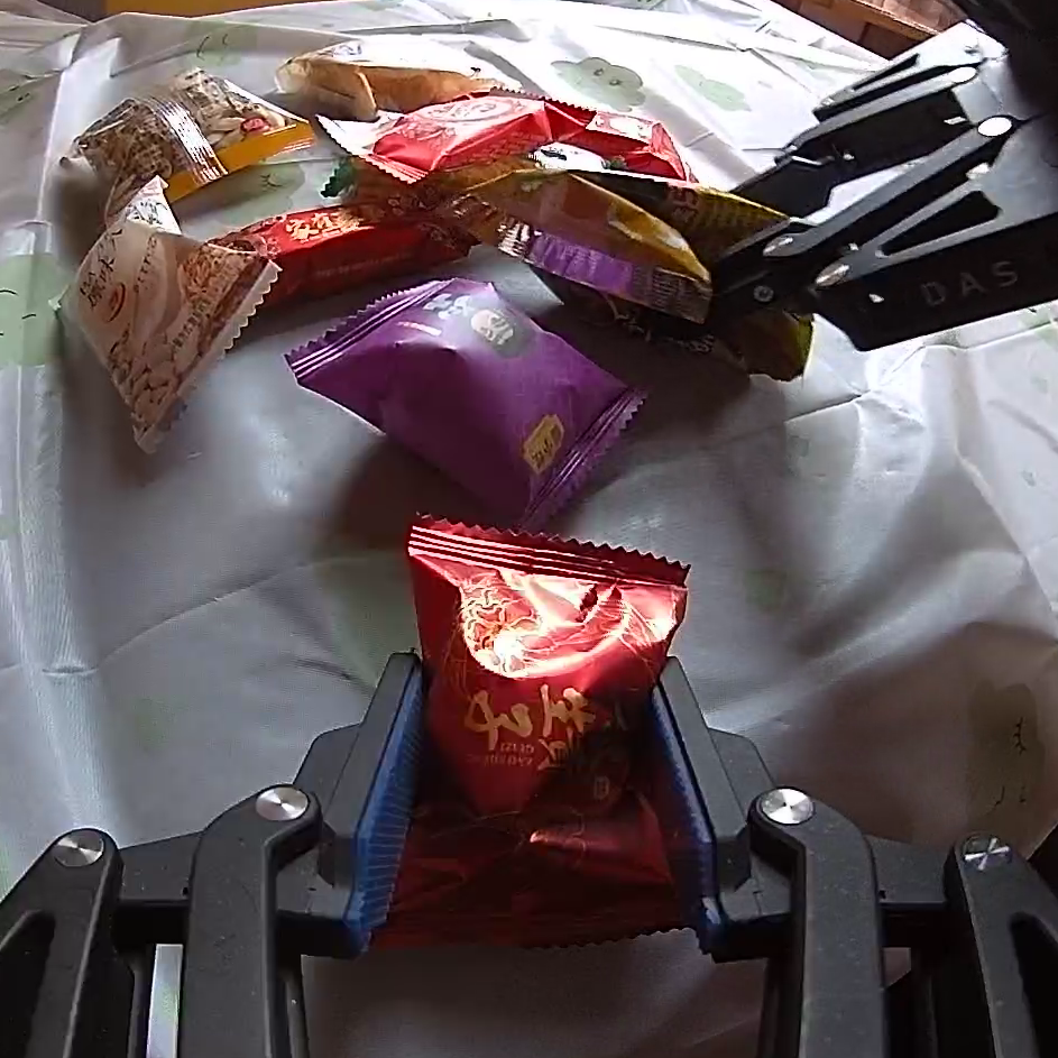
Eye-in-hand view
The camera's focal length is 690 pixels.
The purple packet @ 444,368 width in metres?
0.038 metres.
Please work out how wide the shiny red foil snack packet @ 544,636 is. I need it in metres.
0.036 metres.
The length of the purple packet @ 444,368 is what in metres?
0.060 metres.
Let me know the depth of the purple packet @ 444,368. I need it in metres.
0.133 metres.
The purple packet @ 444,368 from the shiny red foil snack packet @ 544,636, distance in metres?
0.057 metres.
